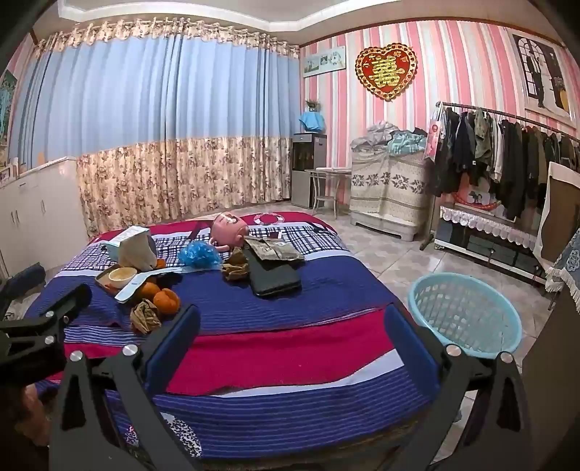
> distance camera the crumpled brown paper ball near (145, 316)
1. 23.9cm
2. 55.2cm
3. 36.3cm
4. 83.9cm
1. 23.9cm
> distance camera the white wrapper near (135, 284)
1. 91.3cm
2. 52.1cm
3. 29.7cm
3. 29.7cm
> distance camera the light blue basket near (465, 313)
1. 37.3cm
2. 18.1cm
1. 37.3cm
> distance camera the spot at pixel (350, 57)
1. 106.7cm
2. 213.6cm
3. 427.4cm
2. 213.6cm
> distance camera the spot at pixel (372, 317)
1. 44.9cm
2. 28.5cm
2. 28.5cm
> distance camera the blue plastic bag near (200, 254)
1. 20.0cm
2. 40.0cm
2. 40.0cm
